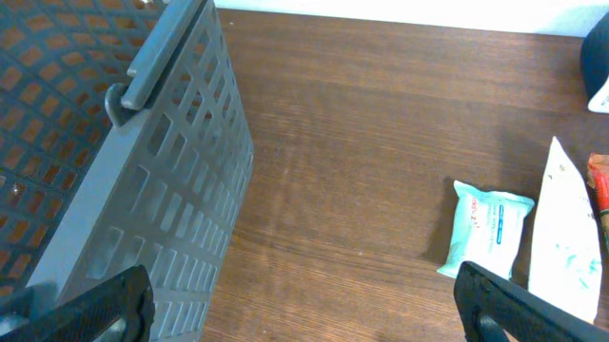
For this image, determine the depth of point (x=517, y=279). 13.5 in
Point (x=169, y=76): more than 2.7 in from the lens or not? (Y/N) Y
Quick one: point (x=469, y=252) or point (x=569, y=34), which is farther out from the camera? Point (x=569, y=34)
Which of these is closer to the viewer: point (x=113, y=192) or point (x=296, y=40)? Point (x=113, y=192)
